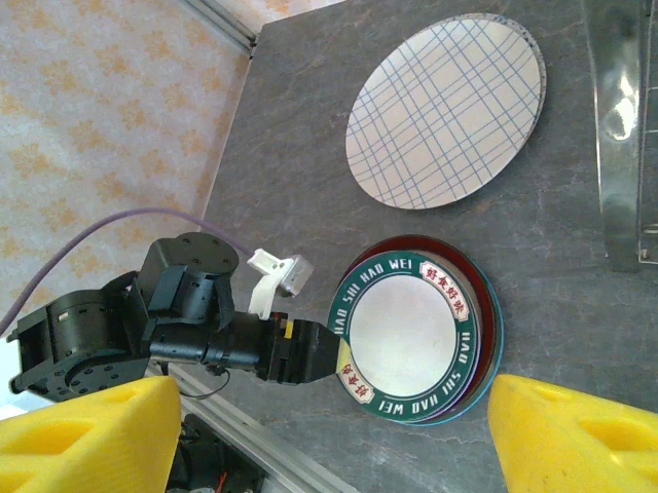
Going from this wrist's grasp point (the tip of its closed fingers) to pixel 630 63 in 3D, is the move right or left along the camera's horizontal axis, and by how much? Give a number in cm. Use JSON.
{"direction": "right", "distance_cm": 13.6}

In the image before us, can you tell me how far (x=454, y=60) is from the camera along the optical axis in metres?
0.504

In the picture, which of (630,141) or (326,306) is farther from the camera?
(326,306)

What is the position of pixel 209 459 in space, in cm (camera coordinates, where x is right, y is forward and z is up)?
(-17.8, 57.1, -31.0)

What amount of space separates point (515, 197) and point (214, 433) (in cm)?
55.3

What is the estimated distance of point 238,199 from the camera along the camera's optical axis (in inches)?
29.16

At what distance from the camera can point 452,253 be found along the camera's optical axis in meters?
0.430

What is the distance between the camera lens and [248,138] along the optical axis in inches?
30.11

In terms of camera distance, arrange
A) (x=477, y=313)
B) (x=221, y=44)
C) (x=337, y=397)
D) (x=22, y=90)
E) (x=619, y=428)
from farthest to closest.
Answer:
1. (x=221, y=44)
2. (x=22, y=90)
3. (x=337, y=397)
4. (x=477, y=313)
5. (x=619, y=428)

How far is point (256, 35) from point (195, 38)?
0.129 metres

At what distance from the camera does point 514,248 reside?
426 mm

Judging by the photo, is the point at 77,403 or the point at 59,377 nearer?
the point at 77,403

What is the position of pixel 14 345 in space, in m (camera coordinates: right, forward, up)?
(-0.248, 0.311, -0.080)

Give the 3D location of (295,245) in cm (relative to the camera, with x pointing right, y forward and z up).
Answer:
(-5.8, 62.3, -0.4)

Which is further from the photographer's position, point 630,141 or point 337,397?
point 337,397

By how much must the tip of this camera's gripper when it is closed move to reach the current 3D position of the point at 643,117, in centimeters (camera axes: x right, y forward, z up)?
(15.8, 10.9, 9.9)

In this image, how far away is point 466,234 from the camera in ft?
1.512

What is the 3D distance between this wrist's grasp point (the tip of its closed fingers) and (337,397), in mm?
452

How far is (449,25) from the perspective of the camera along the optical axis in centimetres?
51.7

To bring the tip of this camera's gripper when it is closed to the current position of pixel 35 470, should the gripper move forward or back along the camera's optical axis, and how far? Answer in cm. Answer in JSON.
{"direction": "back", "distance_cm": 3.7}

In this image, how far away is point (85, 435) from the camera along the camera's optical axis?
6.5 cm

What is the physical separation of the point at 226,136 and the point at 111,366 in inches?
23.40

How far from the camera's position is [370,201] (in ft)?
1.819

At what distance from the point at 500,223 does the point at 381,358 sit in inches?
7.88

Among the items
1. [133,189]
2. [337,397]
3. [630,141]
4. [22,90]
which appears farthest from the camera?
[133,189]

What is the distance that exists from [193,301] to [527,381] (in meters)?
0.289

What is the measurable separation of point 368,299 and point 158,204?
1.736 feet
